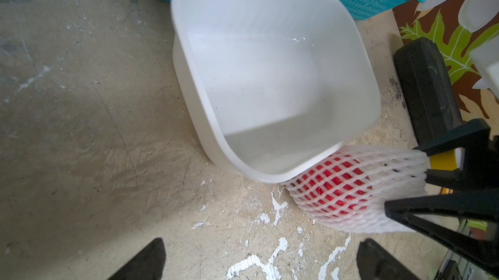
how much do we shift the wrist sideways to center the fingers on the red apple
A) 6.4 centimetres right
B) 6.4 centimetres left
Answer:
A
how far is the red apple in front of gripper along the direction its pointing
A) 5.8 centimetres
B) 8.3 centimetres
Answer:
B
